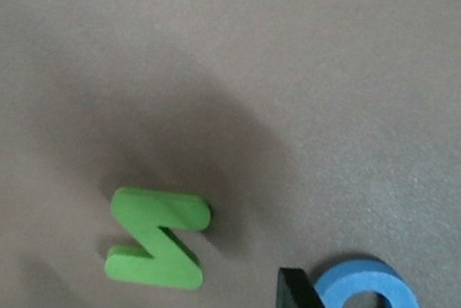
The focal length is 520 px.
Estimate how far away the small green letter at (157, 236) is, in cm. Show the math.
Actual size ≈ 3.1 cm
Endpoints: (152, 283), (163, 192)
Size in the image = √((163 - 152)² + (283 - 192)²) = 92 px
Distance = focal length · actual size / size in the image = 520 · 3.1 / 92 = 17.5 cm
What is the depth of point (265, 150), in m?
0.167
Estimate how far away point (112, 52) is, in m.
0.165
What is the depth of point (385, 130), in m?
0.163
